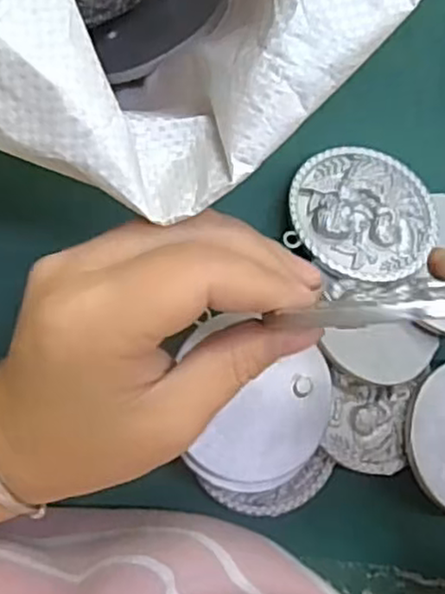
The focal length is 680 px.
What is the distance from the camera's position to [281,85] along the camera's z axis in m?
0.18

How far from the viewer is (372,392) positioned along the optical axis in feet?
1.10

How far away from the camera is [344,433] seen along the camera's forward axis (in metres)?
0.33

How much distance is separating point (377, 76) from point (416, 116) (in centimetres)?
2.9

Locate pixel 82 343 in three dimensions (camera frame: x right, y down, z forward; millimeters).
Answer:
(-37, 12, 179)

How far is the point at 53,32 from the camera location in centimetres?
16.9

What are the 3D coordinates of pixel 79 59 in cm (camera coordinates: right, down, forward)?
(-3.7, -6.1, 17.3)

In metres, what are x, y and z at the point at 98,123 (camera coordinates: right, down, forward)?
(-0.033, -0.045, 0.176)

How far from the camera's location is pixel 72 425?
0.19m

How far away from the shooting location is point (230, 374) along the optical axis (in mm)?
208

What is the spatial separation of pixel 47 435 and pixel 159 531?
99 mm

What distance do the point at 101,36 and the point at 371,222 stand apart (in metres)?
0.16

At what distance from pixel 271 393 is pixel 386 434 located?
0.06 metres

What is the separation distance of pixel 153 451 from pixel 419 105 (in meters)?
0.25

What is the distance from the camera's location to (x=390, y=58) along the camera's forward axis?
0.37 meters

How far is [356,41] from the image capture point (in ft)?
0.59

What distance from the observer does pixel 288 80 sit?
179 mm
